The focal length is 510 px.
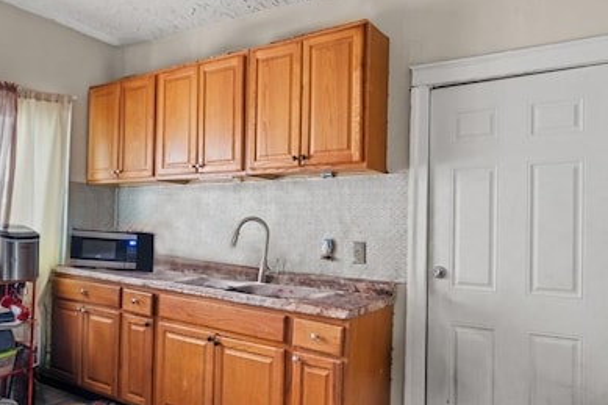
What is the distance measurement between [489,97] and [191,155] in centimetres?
171

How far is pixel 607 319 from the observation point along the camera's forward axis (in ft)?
7.35

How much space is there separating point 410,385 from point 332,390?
1.89 ft

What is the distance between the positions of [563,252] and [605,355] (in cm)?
46

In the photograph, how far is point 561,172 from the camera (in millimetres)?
2362

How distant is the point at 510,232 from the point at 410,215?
18.7 inches

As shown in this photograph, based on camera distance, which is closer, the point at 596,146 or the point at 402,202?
the point at 596,146

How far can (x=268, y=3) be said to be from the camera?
315cm

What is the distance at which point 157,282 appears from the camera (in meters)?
2.86

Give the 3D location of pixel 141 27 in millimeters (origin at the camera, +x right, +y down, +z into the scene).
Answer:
(-1150, -1228, 3538)

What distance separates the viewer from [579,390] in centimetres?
227

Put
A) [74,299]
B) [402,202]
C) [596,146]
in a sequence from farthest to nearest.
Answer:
1. [74,299]
2. [402,202]
3. [596,146]

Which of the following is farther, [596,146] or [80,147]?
[80,147]

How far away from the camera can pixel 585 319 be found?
228 centimetres

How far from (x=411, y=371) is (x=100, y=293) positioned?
1.92 m

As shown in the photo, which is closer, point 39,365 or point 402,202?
point 402,202

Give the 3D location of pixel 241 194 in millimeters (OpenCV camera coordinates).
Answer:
(-418, -49, 3312)

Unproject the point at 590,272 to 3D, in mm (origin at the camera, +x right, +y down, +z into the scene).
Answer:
(1212, 305, 2281)

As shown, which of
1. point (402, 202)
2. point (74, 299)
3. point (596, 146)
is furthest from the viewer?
point (74, 299)

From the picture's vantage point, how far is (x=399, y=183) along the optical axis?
2761mm

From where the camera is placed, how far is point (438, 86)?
2670mm

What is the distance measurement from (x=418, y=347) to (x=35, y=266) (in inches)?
86.5

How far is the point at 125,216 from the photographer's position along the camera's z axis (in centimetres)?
390
